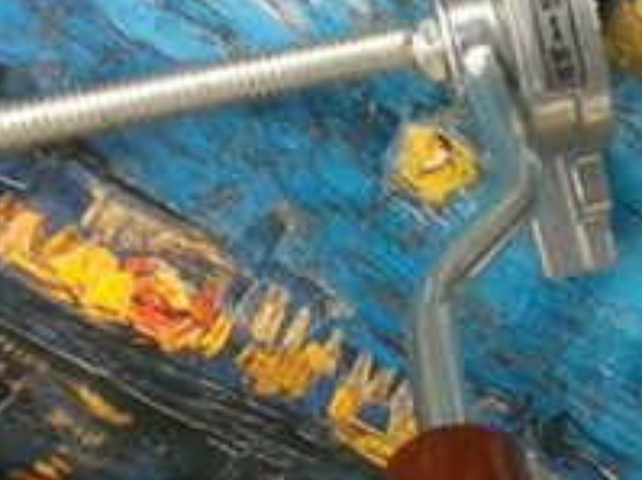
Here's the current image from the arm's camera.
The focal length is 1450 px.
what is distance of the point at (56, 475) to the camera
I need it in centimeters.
roughly 45.9 cm
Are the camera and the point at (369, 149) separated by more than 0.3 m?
yes
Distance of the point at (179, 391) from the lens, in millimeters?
roughly 455 mm
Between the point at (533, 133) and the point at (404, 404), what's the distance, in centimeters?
roughly 12.4 cm
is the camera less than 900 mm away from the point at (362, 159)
yes
